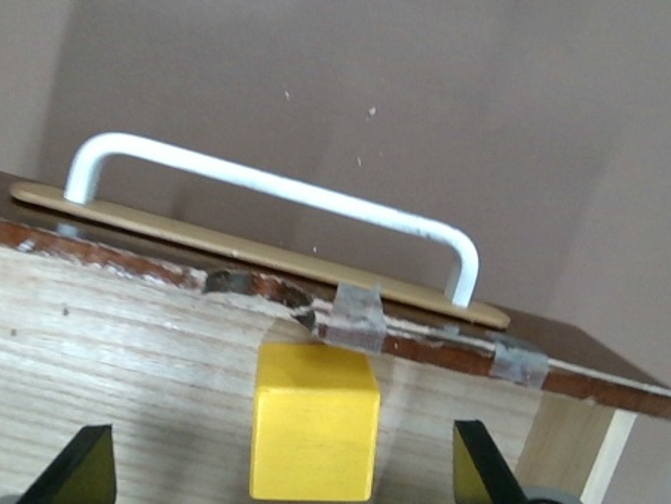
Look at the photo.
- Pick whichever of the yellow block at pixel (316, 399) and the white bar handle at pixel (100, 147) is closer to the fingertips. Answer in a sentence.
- The answer is the yellow block.
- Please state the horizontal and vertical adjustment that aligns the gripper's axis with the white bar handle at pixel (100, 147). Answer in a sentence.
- Move the gripper 7.3 cm left and 8.2 cm up.
